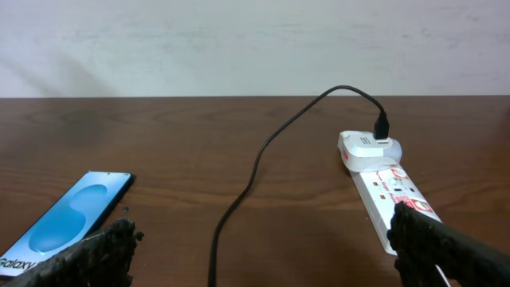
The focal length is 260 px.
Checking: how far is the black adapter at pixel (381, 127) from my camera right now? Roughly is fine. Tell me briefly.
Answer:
Roughly 0.32m.
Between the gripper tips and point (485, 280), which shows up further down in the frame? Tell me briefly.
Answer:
In the frame, point (485, 280) appears further down.
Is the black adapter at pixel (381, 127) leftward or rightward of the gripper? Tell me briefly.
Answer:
Easy: right.
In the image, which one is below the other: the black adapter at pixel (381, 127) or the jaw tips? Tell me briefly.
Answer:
The jaw tips appear below the black adapter at pixel (381, 127) in the image.
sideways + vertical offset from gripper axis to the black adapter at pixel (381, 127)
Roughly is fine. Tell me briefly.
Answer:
It's 0.16m to the right and 0.04m down.
